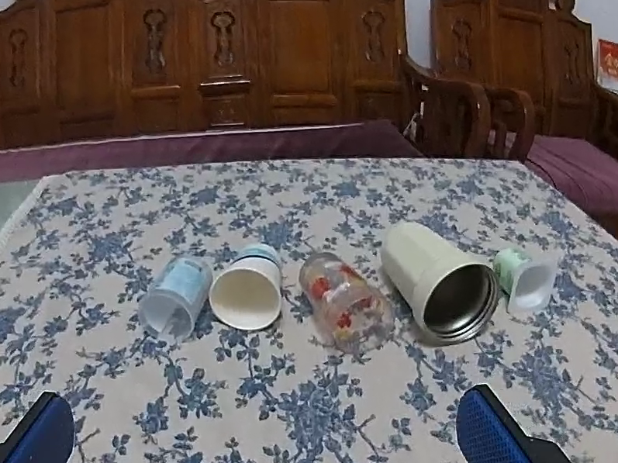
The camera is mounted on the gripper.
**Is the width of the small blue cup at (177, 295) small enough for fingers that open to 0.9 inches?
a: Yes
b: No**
b: No

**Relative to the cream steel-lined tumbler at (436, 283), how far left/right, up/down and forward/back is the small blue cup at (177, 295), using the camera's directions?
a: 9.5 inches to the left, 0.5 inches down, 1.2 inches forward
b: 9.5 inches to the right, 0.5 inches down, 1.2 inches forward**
a: 9.5 inches to the left, 0.5 inches down, 1.2 inches forward

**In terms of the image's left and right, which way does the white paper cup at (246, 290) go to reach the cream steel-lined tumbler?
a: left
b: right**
b: right

